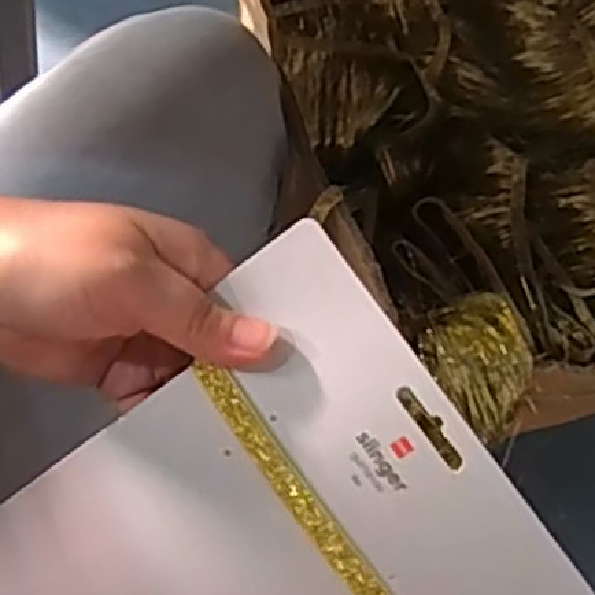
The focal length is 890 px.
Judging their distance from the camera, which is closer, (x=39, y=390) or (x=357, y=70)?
(x=39, y=390)

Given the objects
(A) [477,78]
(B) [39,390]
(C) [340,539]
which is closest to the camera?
(C) [340,539]

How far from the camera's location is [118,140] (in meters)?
0.48

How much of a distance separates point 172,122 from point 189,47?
50mm

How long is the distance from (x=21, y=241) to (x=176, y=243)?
0.05 metres

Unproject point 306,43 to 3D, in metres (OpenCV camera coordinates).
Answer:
(0.008, -0.213, 0.740)

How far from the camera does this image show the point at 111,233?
29.2cm

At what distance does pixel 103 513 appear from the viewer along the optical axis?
31.9 cm

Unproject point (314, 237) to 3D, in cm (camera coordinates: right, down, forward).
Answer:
(0.6, -2.1, 30.8)

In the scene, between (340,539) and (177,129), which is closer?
(340,539)

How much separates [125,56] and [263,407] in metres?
0.27

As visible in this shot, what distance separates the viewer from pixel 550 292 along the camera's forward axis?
2.226 feet

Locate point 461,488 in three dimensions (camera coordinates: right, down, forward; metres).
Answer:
(0.055, 0.064, 0.300)

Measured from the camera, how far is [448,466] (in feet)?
0.98

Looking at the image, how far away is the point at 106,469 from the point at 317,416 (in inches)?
3.05

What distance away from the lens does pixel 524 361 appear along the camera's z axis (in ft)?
1.68

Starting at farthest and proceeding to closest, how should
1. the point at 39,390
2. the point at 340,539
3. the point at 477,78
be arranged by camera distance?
the point at 477,78 > the point at 39,390 > the point at 340,539

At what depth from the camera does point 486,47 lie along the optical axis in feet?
2.37

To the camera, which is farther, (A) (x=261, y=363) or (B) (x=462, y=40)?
(B) (x=462, y=40)

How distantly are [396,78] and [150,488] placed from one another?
505 mm

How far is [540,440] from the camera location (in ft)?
3.32

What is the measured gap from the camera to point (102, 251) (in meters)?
0.29

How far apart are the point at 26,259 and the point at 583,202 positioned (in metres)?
0.48
